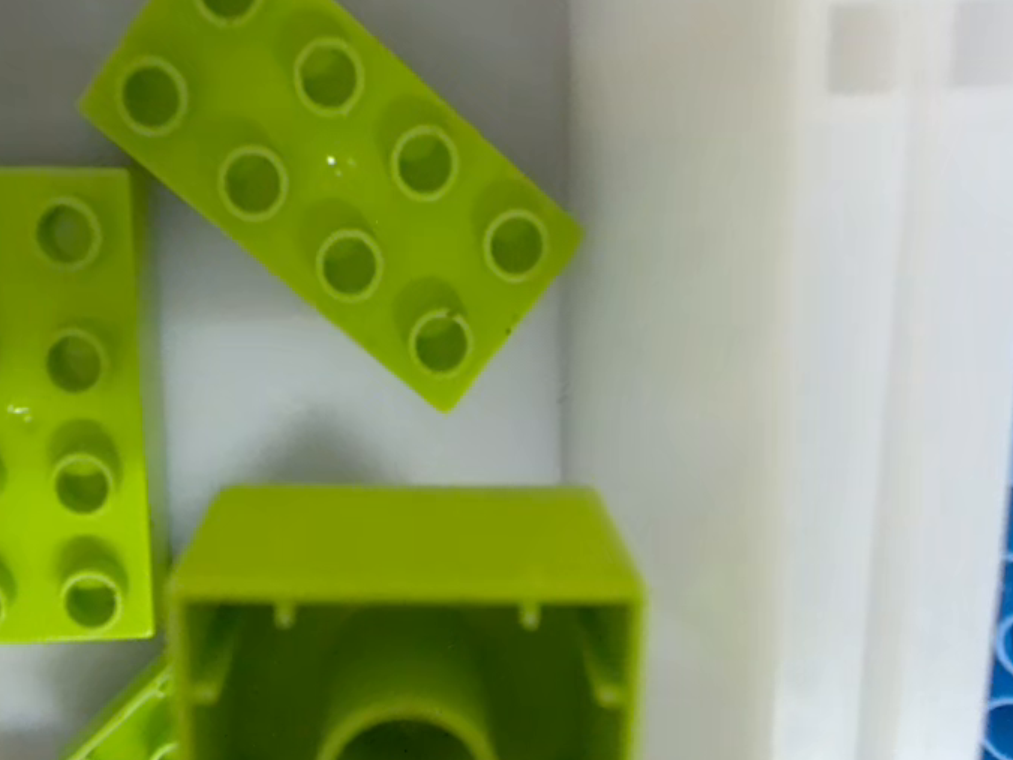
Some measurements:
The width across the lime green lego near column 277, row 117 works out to 3 cm.
